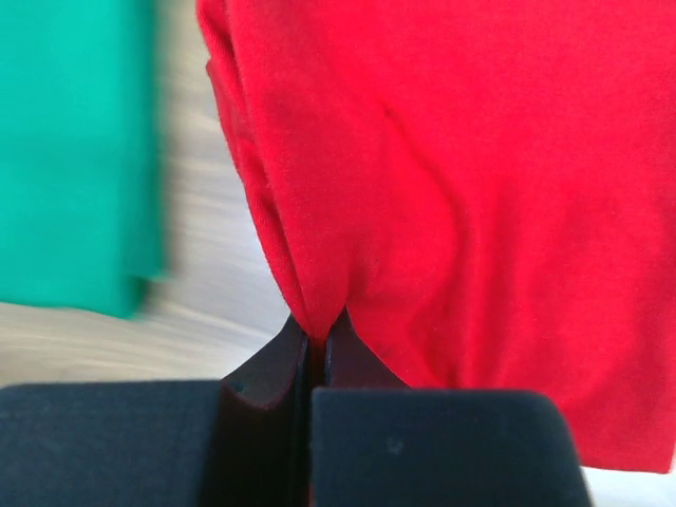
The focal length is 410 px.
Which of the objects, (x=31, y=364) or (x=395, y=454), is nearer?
(x=395, y=454)

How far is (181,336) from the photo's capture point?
241 millimetres

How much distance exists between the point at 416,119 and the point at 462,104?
23 millimetres

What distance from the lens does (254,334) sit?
233mm

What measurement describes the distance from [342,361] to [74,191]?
0.196 m

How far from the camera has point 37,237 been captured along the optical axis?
0.721 feet

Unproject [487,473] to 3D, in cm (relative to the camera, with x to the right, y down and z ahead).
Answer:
(1.1, 1.5, 3.0)

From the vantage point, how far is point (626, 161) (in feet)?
0.624

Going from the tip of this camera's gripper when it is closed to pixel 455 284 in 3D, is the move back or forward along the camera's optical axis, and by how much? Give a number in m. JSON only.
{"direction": "forward", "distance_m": 0.051}

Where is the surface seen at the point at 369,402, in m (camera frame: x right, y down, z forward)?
(0.002, 0.011, 0.033)

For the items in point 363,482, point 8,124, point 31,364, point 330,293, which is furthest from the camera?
point 31,364

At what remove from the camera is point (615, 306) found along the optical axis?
0.197 m

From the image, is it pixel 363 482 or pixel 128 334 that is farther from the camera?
pixel 128 334

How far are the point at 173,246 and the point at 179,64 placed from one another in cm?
10.2

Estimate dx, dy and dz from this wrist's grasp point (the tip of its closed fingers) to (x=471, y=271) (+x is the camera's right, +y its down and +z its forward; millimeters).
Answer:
(69, -10, 49)

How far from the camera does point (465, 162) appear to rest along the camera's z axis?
0.198 meters

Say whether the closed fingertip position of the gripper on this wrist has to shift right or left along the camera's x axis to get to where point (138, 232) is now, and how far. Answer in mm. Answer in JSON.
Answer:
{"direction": "left", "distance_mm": 102}

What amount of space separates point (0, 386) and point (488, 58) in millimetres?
345

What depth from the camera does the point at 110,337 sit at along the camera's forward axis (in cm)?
24.9

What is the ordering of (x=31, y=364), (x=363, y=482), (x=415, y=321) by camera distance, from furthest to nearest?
1. (x=31, y=364)
2. (x=415, y=321)
3. (x=363, y=482)

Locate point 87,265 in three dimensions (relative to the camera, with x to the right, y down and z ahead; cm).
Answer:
(-13.5, 0.3, 21.8)

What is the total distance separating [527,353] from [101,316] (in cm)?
24.2

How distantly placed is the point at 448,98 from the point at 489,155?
0.111 ft

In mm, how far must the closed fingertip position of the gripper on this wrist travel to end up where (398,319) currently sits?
52

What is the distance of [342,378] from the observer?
79 millimetres

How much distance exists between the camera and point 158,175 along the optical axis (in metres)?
0.231

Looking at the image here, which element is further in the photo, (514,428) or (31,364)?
(31,364)
